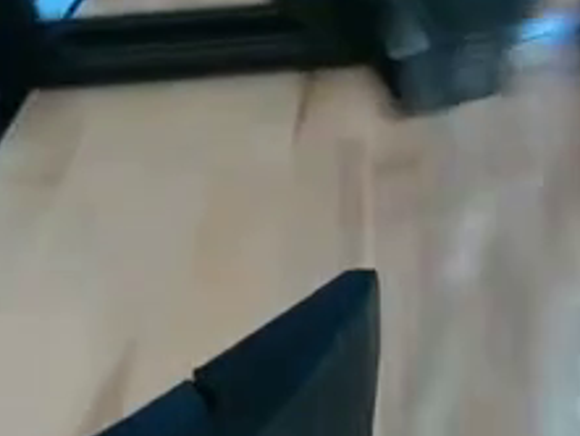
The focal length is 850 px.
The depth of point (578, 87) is 53.4 cm.
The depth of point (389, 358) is 38.8 cm.
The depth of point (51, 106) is 61.5 cm.
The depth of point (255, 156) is 53.0 cm.
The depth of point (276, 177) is 50.9 cm.
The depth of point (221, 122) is 56.8 cm.
